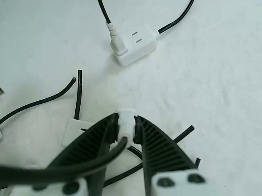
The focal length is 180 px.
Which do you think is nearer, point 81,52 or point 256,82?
point 256,82

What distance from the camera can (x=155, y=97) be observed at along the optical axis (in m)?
0.197

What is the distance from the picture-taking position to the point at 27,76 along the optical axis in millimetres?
259

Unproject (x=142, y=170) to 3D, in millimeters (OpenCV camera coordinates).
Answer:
(7, 70, 177)

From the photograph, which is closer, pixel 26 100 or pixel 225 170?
pixel 225 170

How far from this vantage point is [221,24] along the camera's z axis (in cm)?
20.4

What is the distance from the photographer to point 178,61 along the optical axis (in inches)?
8.02

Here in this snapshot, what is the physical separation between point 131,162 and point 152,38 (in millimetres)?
132

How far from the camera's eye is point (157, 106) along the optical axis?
0.634ft

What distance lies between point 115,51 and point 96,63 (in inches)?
1.55

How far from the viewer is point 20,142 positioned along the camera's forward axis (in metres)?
0.225

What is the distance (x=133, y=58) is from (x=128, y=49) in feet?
0.044

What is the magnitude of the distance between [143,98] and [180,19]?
0.340 ft

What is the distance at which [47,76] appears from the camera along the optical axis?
24.8 centimetres

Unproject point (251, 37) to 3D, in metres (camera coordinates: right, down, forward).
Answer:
(0.120, -0.063, 0.191)

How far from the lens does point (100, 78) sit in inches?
8.82

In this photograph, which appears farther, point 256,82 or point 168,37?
point 168,37
